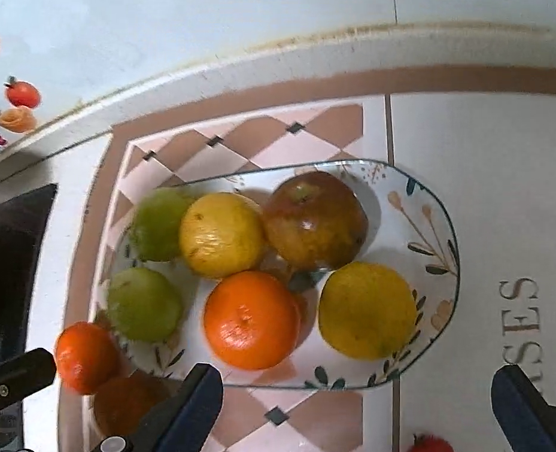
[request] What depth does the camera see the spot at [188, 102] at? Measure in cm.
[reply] 38.7 cm
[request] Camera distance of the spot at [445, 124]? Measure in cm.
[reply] 27.6 cm
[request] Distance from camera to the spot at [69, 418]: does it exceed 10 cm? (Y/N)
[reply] Y
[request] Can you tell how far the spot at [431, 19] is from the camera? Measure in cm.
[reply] 26.8 cm
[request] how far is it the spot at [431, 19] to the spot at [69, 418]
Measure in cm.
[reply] 50.4 cm
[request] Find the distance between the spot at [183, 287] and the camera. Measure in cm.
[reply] 28.9 cm
